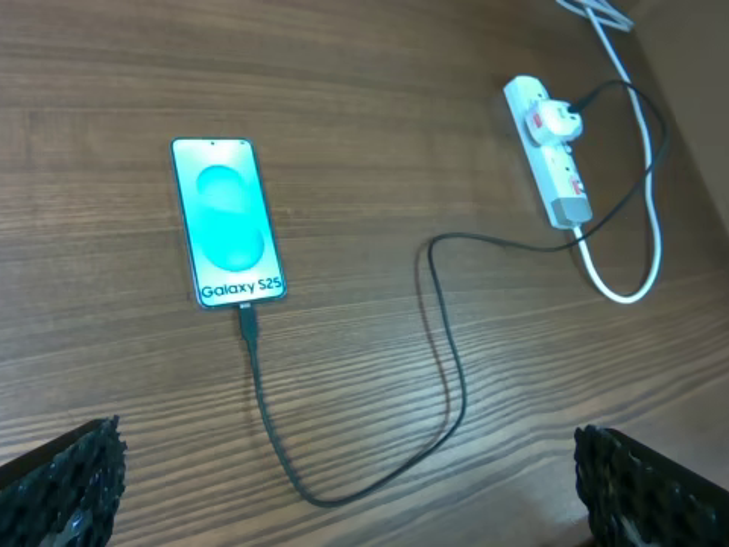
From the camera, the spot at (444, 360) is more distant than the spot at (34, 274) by 5.2 in.
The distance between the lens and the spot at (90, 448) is 3.3 in.
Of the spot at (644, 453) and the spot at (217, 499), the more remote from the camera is the spot at (217, 499).
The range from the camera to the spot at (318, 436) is 15.0 in.
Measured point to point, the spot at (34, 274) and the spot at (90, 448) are 11.8 in apart.
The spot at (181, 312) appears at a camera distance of 14.3 in.
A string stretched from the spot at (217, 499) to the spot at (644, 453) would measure 12.5 in.
